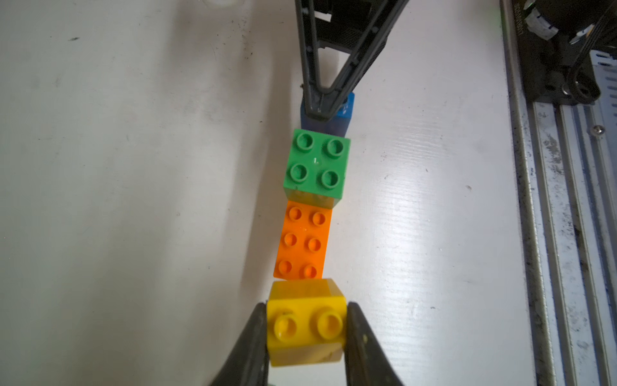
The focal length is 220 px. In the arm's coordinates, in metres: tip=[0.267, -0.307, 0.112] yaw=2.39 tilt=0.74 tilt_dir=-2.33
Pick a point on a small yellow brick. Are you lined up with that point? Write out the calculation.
Small yellow brick: pixel (307, 304)
Going straight down, the gripper lands at: (308, 314)
Gap right in the image ≈ 0.000 m
Gap up in the image ≈ 0.006 m
Image right, in the arm's axes = (cos(yaw), sin(yaw)) = (cos(2.39), sin(2.39)) = (-0.731, 0.683)
Image up, in the arm's axes = (-sin(yaw), cos(yaw)) = (-0.683, -0.731)
Move = gap right × image right + gap up × image up = 0.000 × (-0.731, 0.683) + 0.006 × (-0.683, -0.731) = (-0.004, -0.004) m
New position = tip + move = (0.267, -0.307) + (-0.004, -0.004) = (0.263, -0.311) m
Length of the move = √((-0.004)² + (-0.004)²) = 0.006 m
Lined up (within 0.02 m)? 0.006 < 0.02, so yes
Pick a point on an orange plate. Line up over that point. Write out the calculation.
Orange plate: pixel (303, 244)
Going straight down, the gripper lands at: (308, 314)
Gap right in the image ≈ -0.002 m
Gap up in the image ≈ 0.030 m
Image right, in the arm's axes = (cos(yaw), sin(yaw)) = (cos(2.39), sin(2.39)) = (-0.731, 0.683)
Image up, in the arm's axes = (-sin(yaw), cos(yaw)) = (-0.683, -0.731)
Move = gap right × image right + gap up × image up = -0.002 × (-0.731, 0.683) + 0.030 × (-0.683, -0.731) = (-0.019, -0.023) m
New position = tip + move = (0.267, -0.307) + (-0.019, -0.023) = (0.248, -0.330) m
Length of the move = √((-0.019)² + (-0.023)²) = 0.030 m
Lined up to begin with (within 0.02 m)? 0.030 ≥ 0.02, so no
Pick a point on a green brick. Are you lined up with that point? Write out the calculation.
Green brick: pixel (313, 184)
Going straight down, the gripper lands at: (308, 314)
Gap right in the image ≈ 0.003 m
Gap up in the image ≈ 0.056 m
Image right, in the arm's axes = (cos(yaw), sin(yaw)) = (cos(2.39), sin(2.39)) = (-0.731, 0.683)
Image up, in the arm's axes = (-sin(yaw), cos(yaw)) = (-0.683, -0.731)
Move = gap right × image right + gap up × image up = 0.003 × (-0.731, 0.683) + 0.056 × (-0.683, -0.731) = (-0.040, -0.039) m
New position = tip + move = (0.267, -0.307) + (-0.040, -0.039) = (0.227, -0.346) m
Length of the move = √((-0.040)² + (-0.039)²) = 0.056 m
Lined up (within 0.02 m)? 0.056 ≥ 0.02, so no
